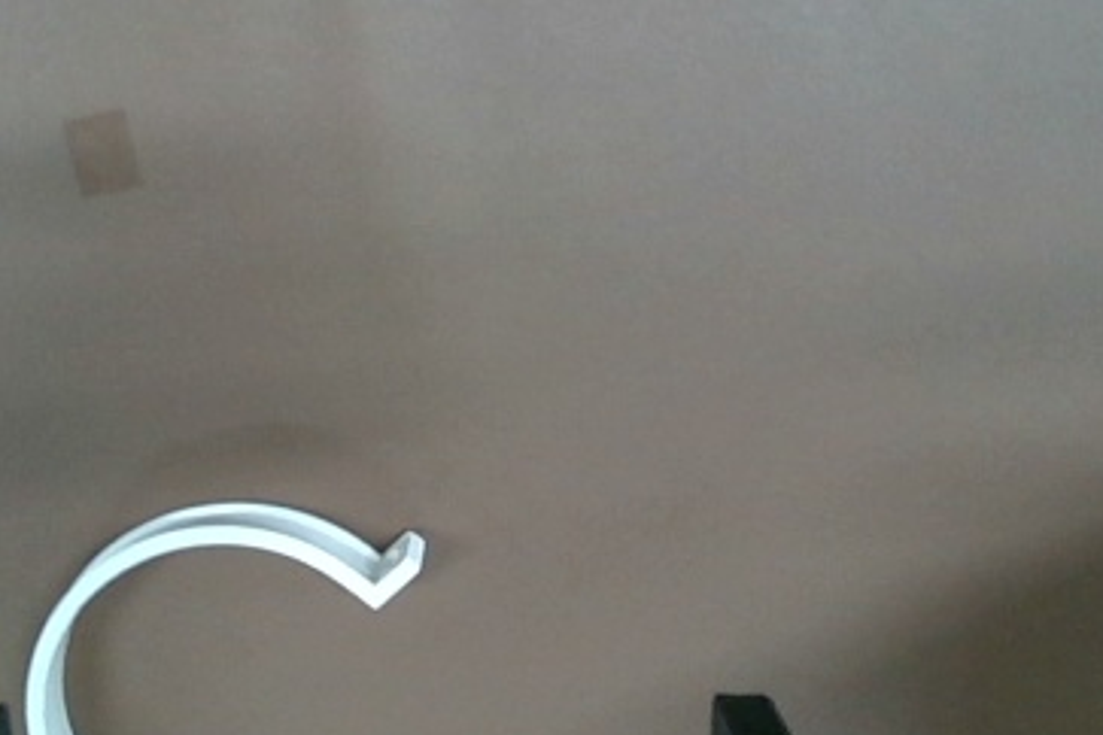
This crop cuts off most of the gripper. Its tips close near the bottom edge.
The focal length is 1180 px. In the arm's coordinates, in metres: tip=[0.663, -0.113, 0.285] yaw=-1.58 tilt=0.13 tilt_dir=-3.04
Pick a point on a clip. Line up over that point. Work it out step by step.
Clip: at (98, 587)
Spot straight below the gripper: (405, 278)
Offset right in the image: about -0.121 m
Offset up in the image: about -0.114 m
Image right, in the arm's axes = (cos(yaw), sin(yaw)) = (cos(-1.58), sin(-1.58)) = (-0.009, -1.000)
Image up, in the arm's axes = (-sin(yaw), cos(yaw)) = (1.000, -0.009)
Move = offset right * image right + offset up * image up = -0.121 * (-0.009, -1.000) + (-0.114) * (1.000, -0.009) = (-0.113, 0.122) m
New position = tip + move = (0.663, -0.113) + (-0.113, 0.122) = (0.550, 0.009) m
Distance to move = sqrt((-0.113)^2 + 0.122^2) = 0.166 m
Already lined up (within 0.02 m)? 0.166 >= 0.02, so no
